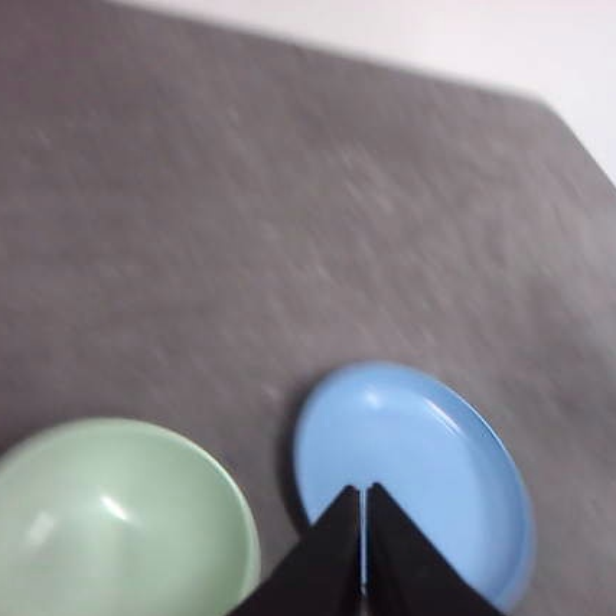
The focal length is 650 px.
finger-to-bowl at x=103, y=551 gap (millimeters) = 288
